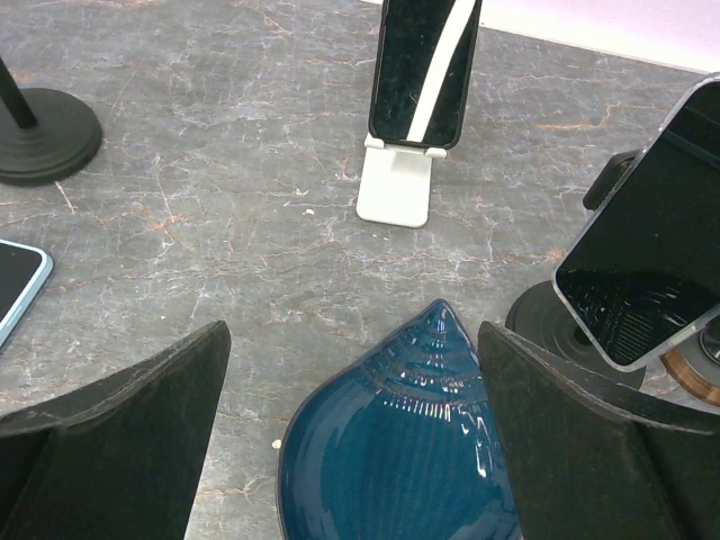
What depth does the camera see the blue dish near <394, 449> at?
298 mm

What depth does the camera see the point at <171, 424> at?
104 mm

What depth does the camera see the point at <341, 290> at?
372 mm

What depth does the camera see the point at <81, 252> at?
372 mm

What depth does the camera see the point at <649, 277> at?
217 mm

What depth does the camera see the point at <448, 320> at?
332 mm

